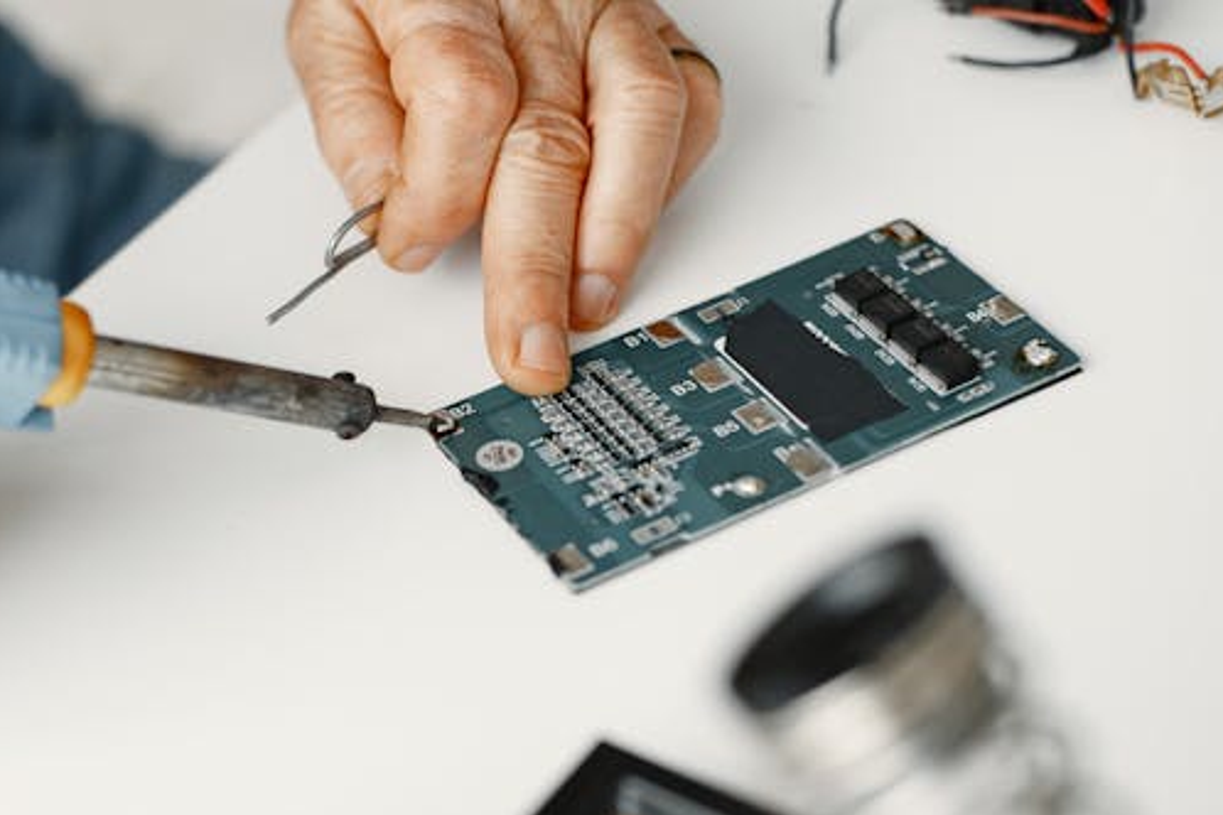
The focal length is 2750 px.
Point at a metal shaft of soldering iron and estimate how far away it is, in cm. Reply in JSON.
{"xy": [241, 389], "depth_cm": 62.5}
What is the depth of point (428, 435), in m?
0.66
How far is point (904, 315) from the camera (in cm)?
66.4
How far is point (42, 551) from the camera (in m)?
0.64
